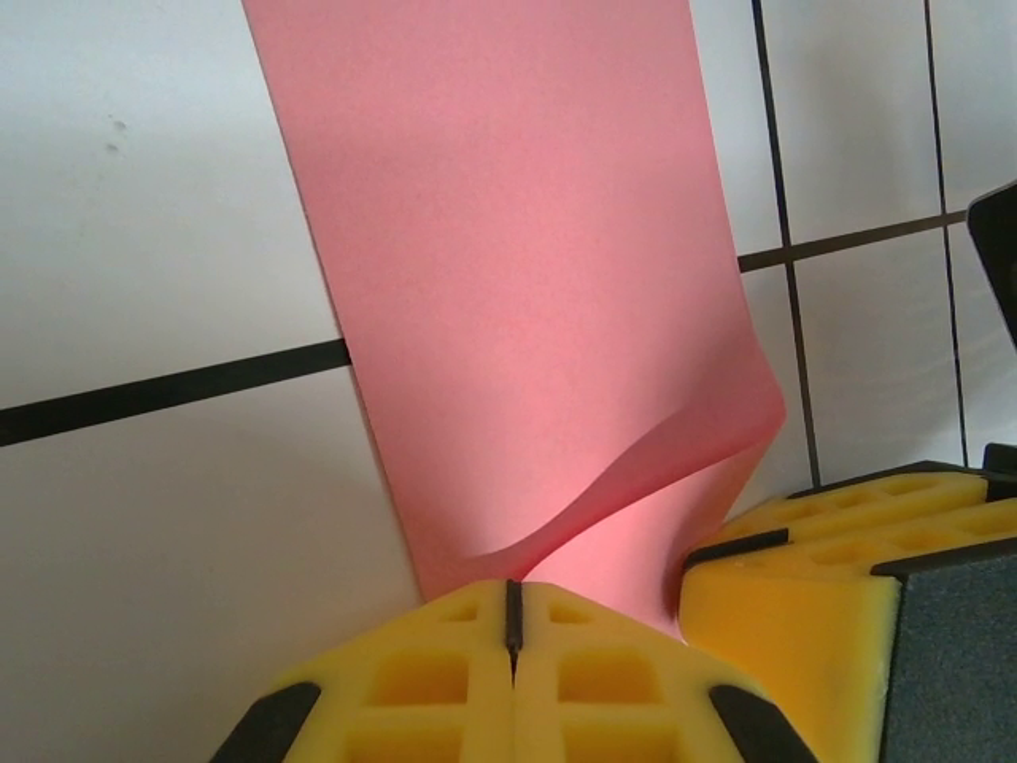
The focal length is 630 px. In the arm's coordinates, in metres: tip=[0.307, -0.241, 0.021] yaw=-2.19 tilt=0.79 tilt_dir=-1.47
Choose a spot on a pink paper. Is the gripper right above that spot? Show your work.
Pink paper: at (502, 159)
Spot straight below the gripper: (468, 593)
Error right in the image ≈ 0.006 m
Error up in the image ≈ 0.073 m
Image right, in the arm's axes = (cos(yaw), sin(yaw)) = (cos(-2.19), sin(-2.19)) = (-0.580, -0.814)
Image up, in the arm's axes = (-sin(yaw), cos(yaw)) = (0.814, -0.580)
Move = error right × image right + error up × image up = 0.006 × (-0.580, -0.814) + 0.073 × (0.814, -0.580) = (0.056, -0.047) m
Target = tip + move = (0.307, -0.241) + (0.056, -0.047) = (0.363, -0.288) m
Distance to move = √(0.056² + (-0.047)²) = 0.073 m
Lined up (within 0.02 m)? 0.073 ≥ 0.02, so no
